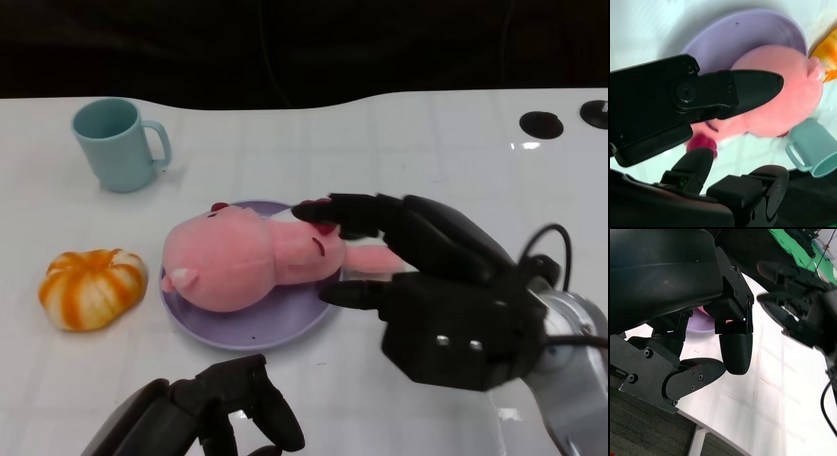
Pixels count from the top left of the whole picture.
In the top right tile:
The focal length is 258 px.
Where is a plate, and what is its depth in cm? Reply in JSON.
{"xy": [746, 32], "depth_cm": 29.4}
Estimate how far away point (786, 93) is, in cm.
26.5
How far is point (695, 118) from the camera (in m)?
0.09
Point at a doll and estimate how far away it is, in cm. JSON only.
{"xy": [782, 103], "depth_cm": 26.8}
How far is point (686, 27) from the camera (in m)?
0.27
